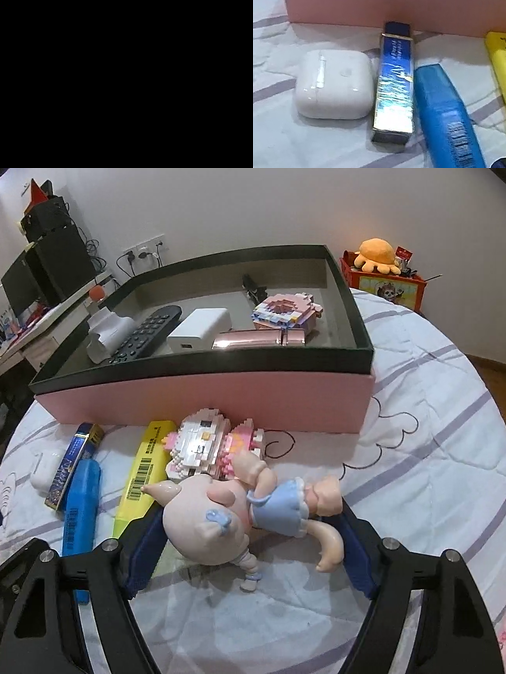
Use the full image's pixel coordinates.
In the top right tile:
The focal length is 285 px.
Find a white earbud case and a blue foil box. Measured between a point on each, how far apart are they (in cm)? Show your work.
White earbud case: pixel (331, 84), depth ~ 14.7 cm
Blue foil box: pixel (394, 84), depth ~ 15.2 cm
Gap across the image ~ 3.3 cm
Depth gap = 15.2 - 14.7 = 0.5 cm
Distance = sqrt(gap across the image**2 + depth gap**2) = sqrt(3.3**2 + 0.5**2) = 3.3 cm
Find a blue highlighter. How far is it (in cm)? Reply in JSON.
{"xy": [454, 149], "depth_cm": 13.2}
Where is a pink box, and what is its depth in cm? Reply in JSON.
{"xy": [445, 5], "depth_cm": 17.4}
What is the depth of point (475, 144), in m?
0.134
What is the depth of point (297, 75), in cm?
15.2
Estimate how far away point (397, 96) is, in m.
0.148
